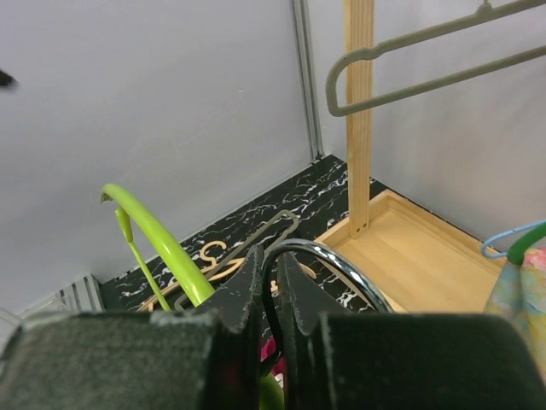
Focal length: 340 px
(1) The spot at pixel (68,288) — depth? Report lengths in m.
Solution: Approximately 0.827 m.
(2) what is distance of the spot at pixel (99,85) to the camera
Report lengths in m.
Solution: About 0.652 m.
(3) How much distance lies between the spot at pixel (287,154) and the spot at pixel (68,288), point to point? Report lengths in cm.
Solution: Somewhere around 68.6 cm.
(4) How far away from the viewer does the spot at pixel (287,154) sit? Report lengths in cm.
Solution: It's about 100.8 cm away.
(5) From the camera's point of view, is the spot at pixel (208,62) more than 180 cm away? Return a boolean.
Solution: false
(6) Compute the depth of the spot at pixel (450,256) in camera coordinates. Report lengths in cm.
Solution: Depth: 69.1 cm.
